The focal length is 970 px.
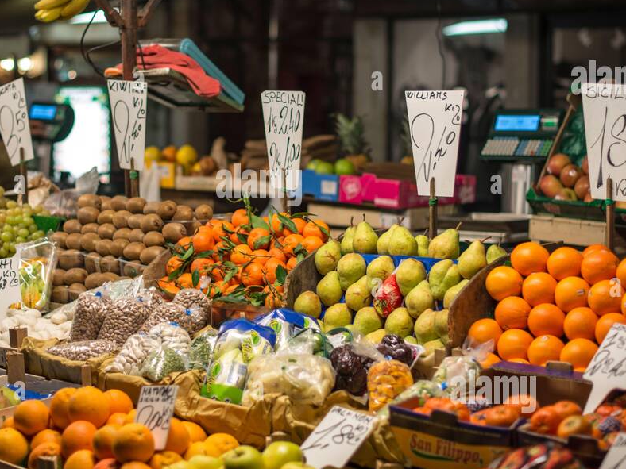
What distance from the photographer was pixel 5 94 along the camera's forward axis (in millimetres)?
4937

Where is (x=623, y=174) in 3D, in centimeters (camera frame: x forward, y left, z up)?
(342, -107, 21)

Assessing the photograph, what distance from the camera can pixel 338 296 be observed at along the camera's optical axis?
150 inches

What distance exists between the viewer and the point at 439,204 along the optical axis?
21.9 feet

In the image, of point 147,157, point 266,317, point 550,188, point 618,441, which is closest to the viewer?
point 618,441

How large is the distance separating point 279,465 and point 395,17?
711cm

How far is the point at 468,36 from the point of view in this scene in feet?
29.6

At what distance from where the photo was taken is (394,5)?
9.01m

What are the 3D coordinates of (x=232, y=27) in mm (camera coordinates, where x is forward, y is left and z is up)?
(10423, 874, 2246)

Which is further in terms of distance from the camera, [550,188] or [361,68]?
[361,68]

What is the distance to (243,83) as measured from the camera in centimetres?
1080

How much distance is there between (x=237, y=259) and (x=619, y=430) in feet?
6.25

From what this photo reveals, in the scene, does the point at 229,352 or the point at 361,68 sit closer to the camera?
the point at 229,352

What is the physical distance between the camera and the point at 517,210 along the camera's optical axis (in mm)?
7607

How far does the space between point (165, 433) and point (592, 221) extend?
3.15 metres

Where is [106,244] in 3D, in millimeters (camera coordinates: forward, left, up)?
(4636, 1001, -50)

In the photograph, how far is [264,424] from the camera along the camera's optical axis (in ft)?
9.80

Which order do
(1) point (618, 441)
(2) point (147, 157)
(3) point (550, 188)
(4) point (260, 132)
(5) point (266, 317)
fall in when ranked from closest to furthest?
1. (1) point (618, 441)
2. (5) point (266, 317)
3. (3) point (550, 188)
4. (2) point (147, 157)
5. (4) point (260, 132)

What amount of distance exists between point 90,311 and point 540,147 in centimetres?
359

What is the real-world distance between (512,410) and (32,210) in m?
3.33

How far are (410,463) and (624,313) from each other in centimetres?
96

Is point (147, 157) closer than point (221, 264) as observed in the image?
No

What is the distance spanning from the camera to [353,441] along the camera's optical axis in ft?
8.63
